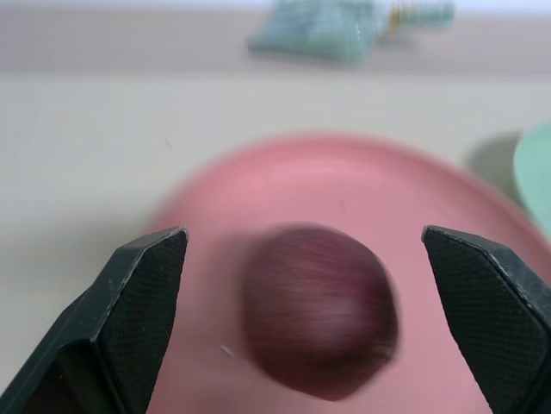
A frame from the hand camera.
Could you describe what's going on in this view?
A dark red-purple round object sits on a pink plate, with two black gripper fingers on either side of it. The plate rests on a pale surface, and part of a light green item shows at the right edge. A blurry teal bag-like item lies in the background.
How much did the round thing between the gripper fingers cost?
The photo can't tell me its price.
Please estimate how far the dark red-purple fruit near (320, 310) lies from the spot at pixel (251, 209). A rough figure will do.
Roughly 92 mm in a straight line.
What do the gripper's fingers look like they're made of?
They look like black plastic or rubber with a textured inner surface.
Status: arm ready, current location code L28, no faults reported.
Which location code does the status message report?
L28
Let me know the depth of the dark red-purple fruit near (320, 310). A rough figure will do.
About 101 mm.
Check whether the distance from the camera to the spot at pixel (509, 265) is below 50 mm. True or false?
false
